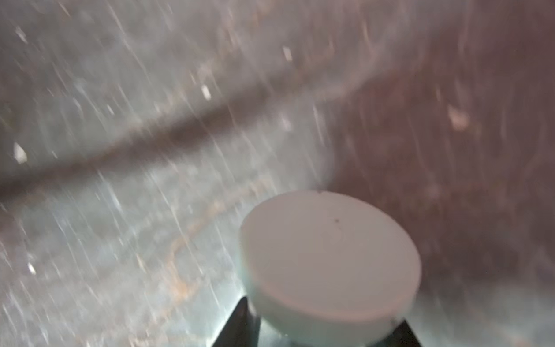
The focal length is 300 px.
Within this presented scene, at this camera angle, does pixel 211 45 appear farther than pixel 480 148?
Yes

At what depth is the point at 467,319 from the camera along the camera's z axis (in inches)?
3.98

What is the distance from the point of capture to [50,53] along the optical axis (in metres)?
0.155

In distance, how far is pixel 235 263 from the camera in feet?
0.446

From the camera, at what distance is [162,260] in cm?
15.2

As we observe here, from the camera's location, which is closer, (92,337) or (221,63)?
(221,63)

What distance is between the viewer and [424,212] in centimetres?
9.9

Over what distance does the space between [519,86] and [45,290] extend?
250mm

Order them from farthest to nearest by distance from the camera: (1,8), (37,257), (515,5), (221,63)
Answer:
(37,257), (1,8), (221,63), (515,5)

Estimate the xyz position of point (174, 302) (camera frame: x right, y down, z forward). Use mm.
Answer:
(-48, 57, 155)

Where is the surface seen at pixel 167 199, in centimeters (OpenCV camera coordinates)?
(-4.9, 1.1, 14.4)

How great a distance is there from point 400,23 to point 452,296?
89 mm

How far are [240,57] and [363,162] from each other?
0.061 meters

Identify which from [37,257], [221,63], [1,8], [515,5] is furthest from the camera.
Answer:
[37,257]

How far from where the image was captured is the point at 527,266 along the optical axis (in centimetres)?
9.0

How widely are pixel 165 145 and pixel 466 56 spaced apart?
0.123 metres

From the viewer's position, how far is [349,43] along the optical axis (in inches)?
3.84

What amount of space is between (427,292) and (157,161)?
12.2 cm

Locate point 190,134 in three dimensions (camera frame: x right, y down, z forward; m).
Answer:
(-0.037, -0.016, 0.132)

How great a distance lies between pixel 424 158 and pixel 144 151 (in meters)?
0.120

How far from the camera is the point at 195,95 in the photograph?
0.415 feet

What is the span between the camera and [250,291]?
0.078 meters

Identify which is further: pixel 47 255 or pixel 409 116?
pixel 47 255
